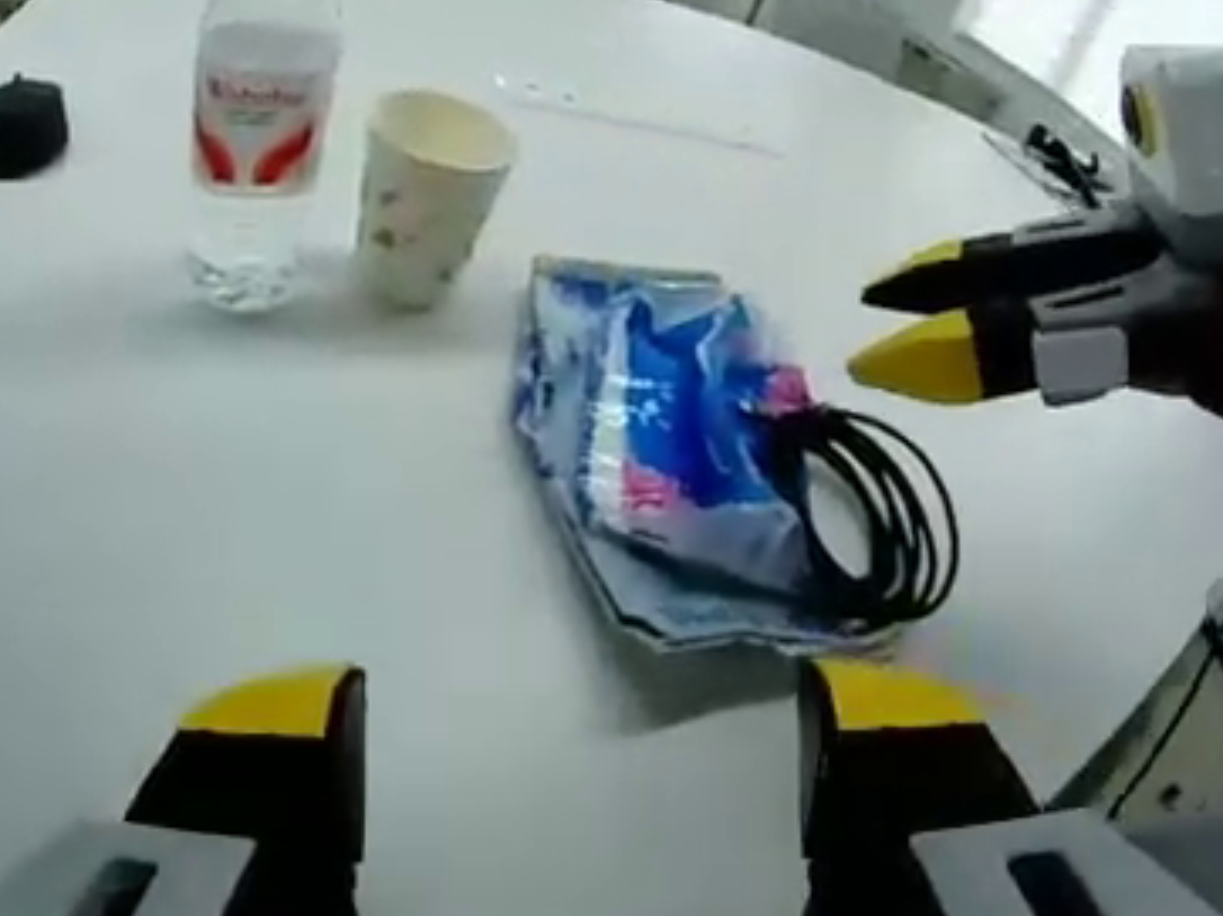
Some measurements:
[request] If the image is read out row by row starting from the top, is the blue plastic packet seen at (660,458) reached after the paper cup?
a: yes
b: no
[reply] a: yes
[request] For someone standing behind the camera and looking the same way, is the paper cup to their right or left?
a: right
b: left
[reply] b: left
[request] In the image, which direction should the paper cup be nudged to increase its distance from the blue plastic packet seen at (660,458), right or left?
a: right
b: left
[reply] b: left
